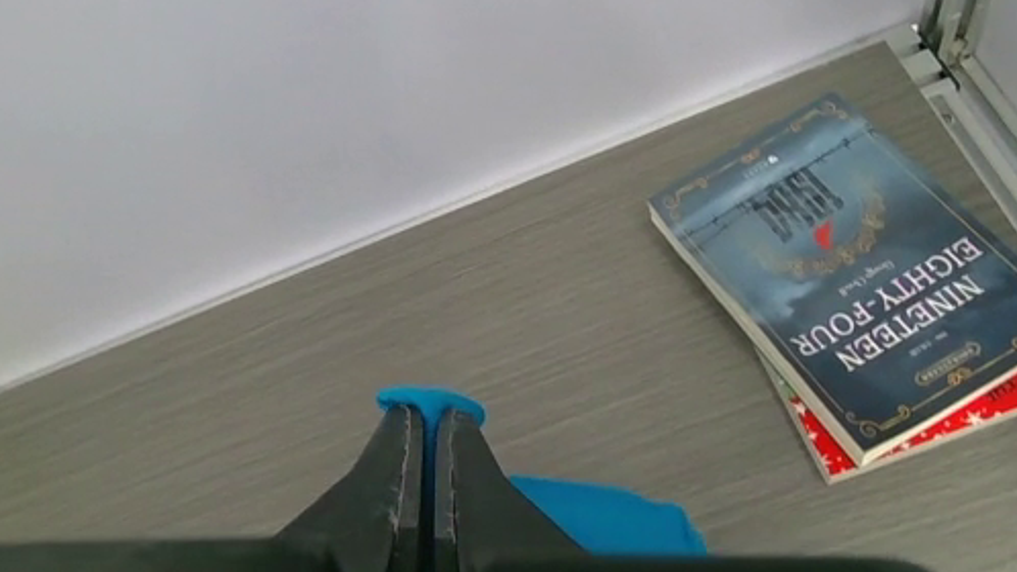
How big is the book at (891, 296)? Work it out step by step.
Physical size ≈ 21.1 cm
Edge pixels: (755, 135), (976, 397)
Apparent size = √((976 - 755)² + (397 - 135)²) = 343 px
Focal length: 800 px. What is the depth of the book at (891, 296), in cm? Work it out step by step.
Distance from the camera = focal length × physical size / apparent size = 800 × 21.1 / 343 = 49.2 cm
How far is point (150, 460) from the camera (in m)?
0.640
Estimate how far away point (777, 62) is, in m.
0.593
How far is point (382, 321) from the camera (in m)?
0.620
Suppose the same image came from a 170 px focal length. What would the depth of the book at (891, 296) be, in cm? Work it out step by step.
Distance from the camera = focal length × physical size / apparent size = 170 × 21.1 / 343 = 10.5 cm
